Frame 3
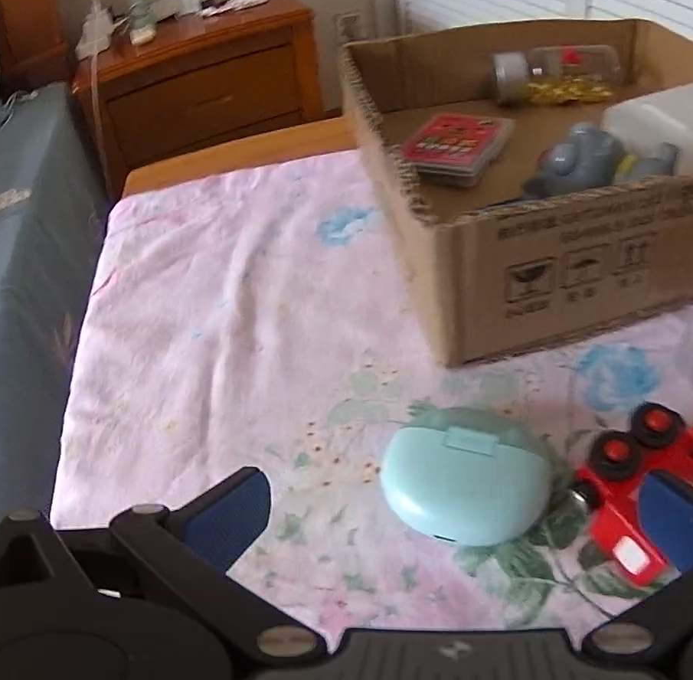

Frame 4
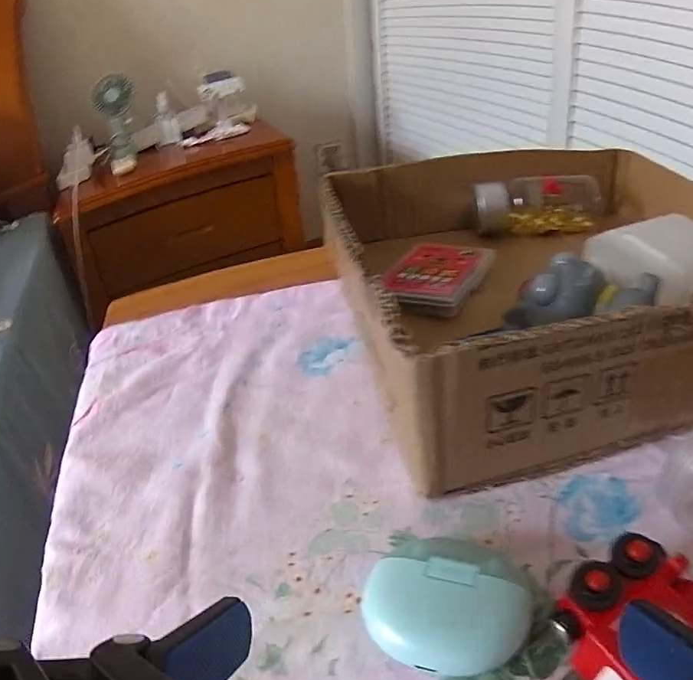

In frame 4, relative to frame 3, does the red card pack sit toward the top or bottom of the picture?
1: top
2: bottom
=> 2
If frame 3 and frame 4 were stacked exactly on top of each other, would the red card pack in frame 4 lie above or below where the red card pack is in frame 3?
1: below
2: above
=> 1
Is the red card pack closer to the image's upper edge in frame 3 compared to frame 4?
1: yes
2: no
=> 1
